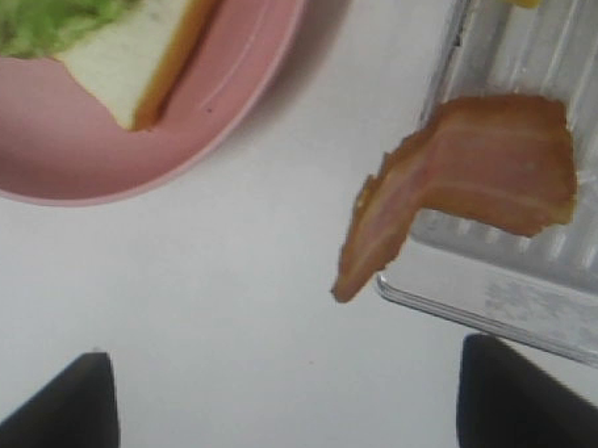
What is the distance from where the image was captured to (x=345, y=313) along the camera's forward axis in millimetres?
265

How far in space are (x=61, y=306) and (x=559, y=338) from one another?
0.671 ft

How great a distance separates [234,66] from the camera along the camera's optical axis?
24.5 cm

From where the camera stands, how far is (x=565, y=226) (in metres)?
0.239

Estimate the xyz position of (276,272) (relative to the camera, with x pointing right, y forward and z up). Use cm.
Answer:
(-0.9, 26.7, -2.0)

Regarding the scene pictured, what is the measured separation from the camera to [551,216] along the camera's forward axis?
0.756 ft

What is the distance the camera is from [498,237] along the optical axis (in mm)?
245

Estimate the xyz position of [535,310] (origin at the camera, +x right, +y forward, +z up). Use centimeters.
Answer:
(7.9, 22.5, -2.9)

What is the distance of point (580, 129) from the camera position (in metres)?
0.230

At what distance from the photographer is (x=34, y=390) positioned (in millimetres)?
308

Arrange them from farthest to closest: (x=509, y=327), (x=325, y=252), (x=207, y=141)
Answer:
1. (x=325, y=252)
2. (x=207, y=141)
3. (x=509, y=327)

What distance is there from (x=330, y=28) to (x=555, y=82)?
0.262ft

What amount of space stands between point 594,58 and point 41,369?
0.860 feet

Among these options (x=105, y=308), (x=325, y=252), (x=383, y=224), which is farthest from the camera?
(x=105, y=308)

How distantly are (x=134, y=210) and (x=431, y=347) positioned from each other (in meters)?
0.133

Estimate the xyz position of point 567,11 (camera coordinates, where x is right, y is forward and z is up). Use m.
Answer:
(0.089, 0.223, 0.071)

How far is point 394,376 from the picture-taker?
0.266m

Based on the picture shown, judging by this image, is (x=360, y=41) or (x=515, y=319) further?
(x=360, y=41)

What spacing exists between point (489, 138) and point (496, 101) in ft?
0.052

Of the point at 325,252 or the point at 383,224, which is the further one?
the point at 325,252

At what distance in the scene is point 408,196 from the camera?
0.177m

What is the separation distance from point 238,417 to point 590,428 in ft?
0.712

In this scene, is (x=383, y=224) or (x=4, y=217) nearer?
(x=383, y=224)
